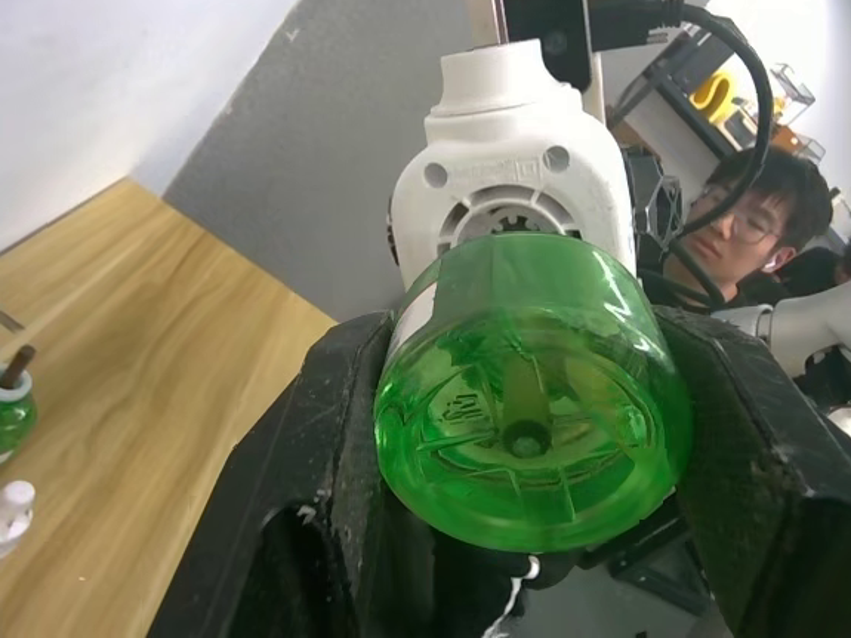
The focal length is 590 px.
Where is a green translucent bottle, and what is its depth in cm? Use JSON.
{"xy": [535, 407], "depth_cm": 7.9}
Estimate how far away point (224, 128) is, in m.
0.736
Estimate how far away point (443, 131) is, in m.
0.128
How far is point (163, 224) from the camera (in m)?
0.549
